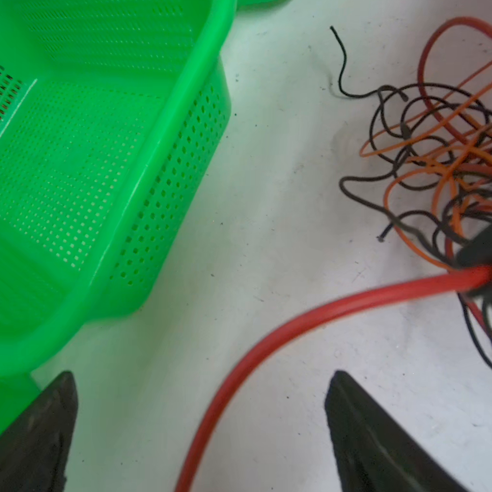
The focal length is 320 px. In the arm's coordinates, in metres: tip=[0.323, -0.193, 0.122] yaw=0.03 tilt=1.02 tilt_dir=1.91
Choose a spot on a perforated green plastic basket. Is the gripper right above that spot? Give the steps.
Perforated green plastic basket: pixel (33, 169)
Spot straight below the gripper: (285, 392)
Error right in the picture: about -0.249 m
Error up in the picture: about 0.205 m
Picture right, in the arm's axes = (cos(yaw), sin(yaw)) = (cos(0.03), sin(0.03)) = (1.000, 0.030)
Picture up, in the arm's axes = (-sin(yaw), cos(yaw)) = (-0.030, 1.000)
Move = error right * picture right + error up * picture up = -0.249 * (1.000, 0.030) + 0.205 * (-0.030, 1.000) = (-0.255, 0.198) m
Target = tip + move = (0.323, -0.193) + (-0.255, 0.198) = (0.068, 0.005) m
Length of the move = sqrt((-0.255)^2 + 0.198^2) = 0.323 m
Lined up (within 0.02 m)? 0.323 >= 0.02, so no
